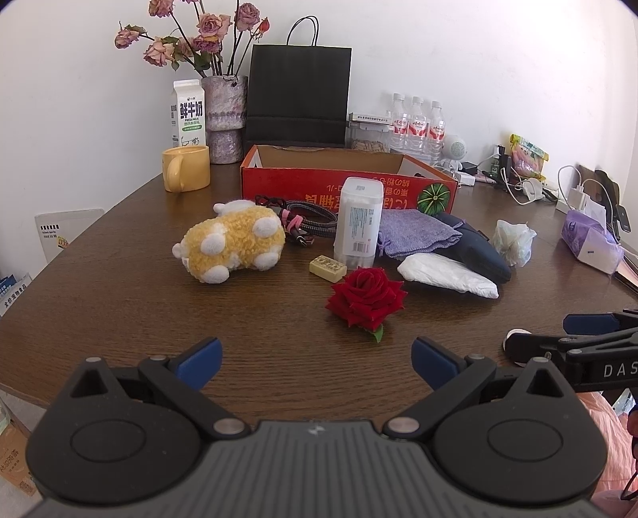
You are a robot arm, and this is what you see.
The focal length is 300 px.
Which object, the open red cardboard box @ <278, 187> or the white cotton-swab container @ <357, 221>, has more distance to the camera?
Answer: the open red cardboard box
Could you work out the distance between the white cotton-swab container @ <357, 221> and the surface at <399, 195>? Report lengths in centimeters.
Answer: 17.5 cm
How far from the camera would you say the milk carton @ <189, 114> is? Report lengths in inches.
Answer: 23.5 in
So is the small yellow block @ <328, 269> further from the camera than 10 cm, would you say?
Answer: yes
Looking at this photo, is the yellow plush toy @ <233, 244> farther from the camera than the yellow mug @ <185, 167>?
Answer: no
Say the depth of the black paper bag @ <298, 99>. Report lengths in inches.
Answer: 26.0 in
